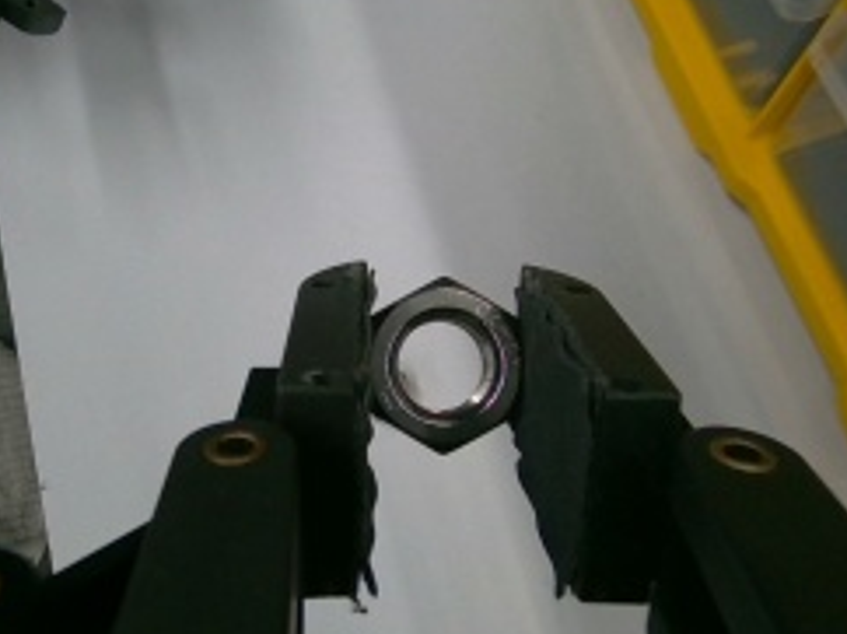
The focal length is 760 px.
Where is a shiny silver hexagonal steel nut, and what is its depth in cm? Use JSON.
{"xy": [442, 302], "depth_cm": 10.0}
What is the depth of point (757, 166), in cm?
29.8
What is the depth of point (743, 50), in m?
0.294
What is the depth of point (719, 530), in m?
0.058
